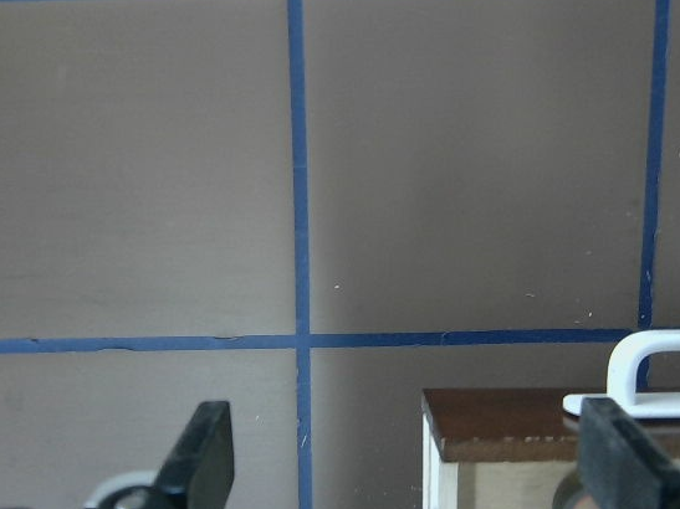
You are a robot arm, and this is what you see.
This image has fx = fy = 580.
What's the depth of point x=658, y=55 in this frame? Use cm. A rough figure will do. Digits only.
38
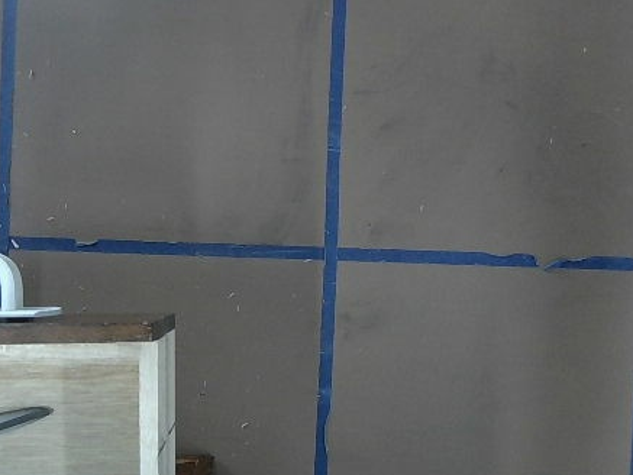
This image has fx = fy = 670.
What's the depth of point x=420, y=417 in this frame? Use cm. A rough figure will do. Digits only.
51
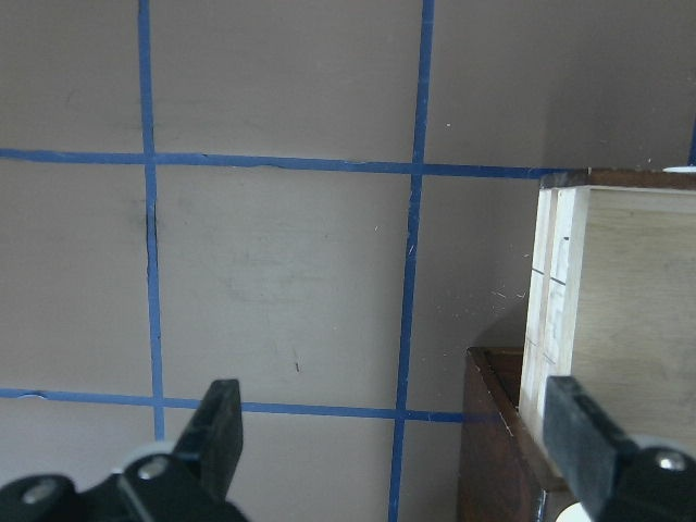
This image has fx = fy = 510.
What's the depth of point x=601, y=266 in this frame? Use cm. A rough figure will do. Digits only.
34
